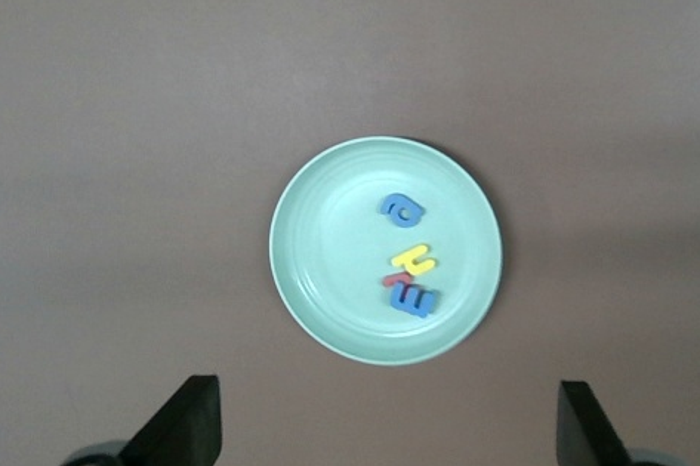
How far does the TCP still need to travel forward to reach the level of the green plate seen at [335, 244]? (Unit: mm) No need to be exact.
349 millimeters
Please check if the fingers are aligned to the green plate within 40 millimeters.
no
